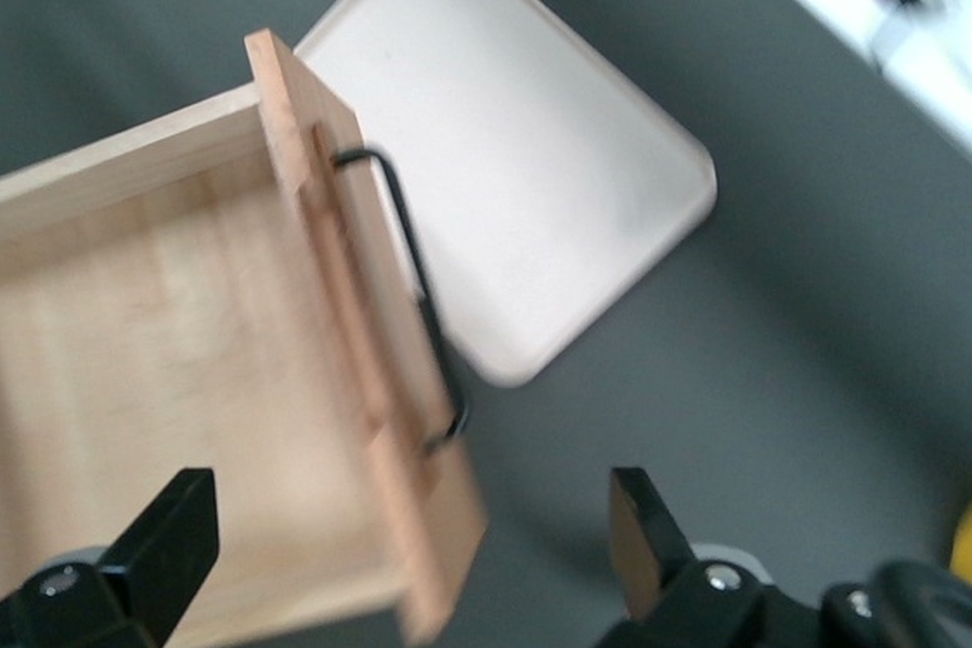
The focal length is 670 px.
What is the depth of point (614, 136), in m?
0.591
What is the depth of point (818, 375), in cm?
54.4
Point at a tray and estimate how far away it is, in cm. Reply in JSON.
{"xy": [529, 163], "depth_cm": 60.2}
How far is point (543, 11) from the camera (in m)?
0.601
